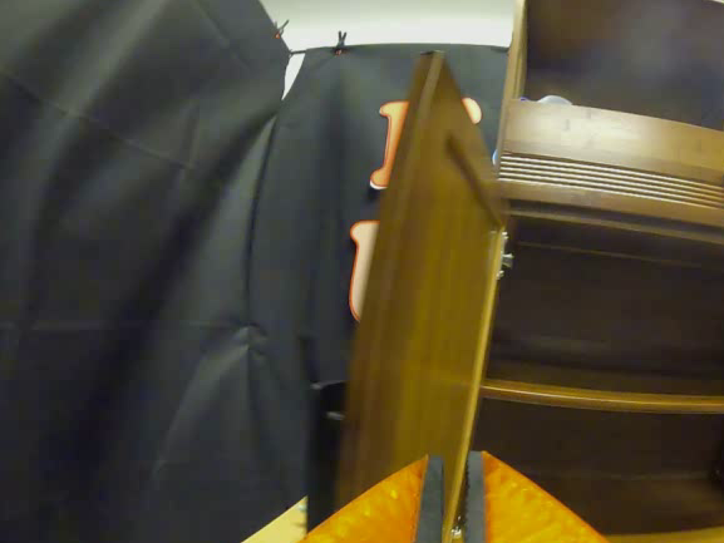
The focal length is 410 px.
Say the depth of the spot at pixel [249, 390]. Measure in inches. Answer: Roughly 38.0 in
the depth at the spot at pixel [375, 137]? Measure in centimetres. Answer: Roughly 104.5 cm
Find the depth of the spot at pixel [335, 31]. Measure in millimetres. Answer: Roughly 1176 mm
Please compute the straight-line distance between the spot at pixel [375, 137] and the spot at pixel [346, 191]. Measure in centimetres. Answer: Roughly 18.7 cm
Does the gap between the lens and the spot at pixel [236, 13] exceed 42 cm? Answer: Yep
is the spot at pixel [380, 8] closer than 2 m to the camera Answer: Yep
